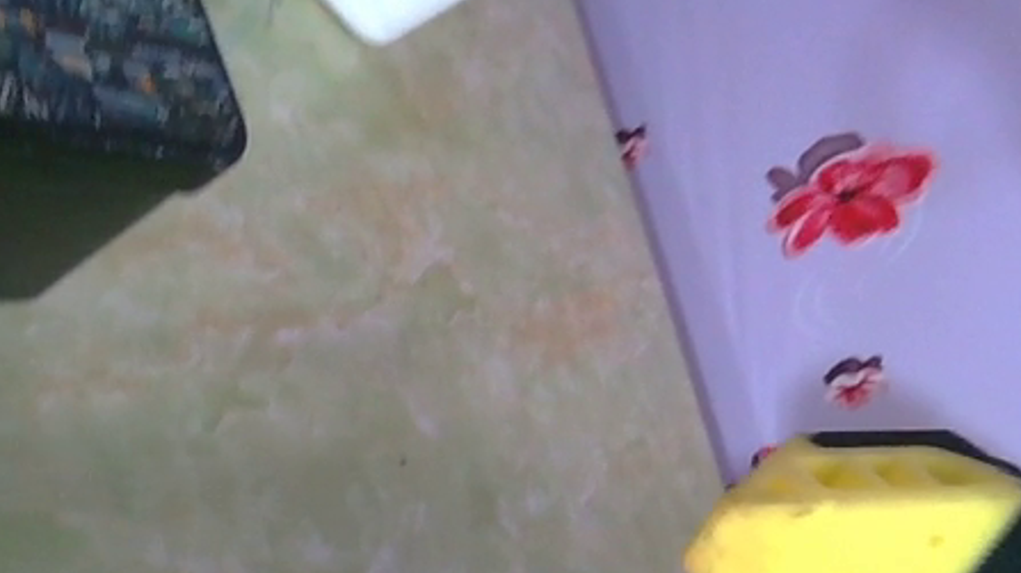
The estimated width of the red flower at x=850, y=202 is 0.064 m.
